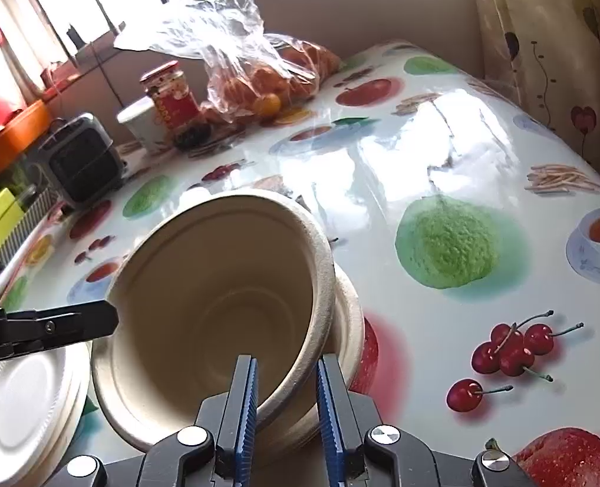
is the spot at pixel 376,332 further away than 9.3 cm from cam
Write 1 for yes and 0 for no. 1
